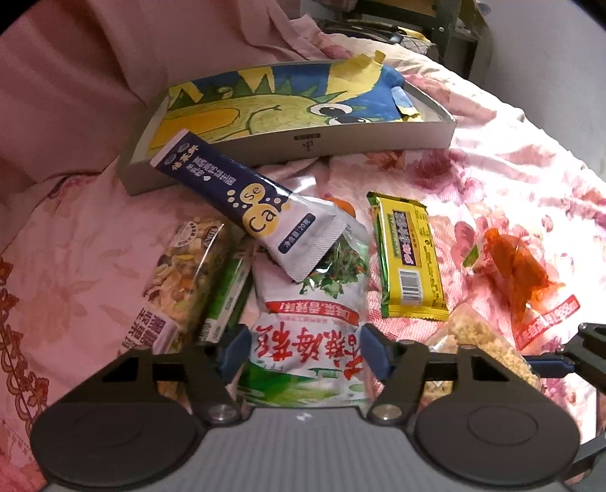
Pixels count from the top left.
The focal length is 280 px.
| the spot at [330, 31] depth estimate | 19.7 in. |
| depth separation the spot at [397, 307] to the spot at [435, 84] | 6.0 in. |
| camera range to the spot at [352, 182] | 9.9 in. |
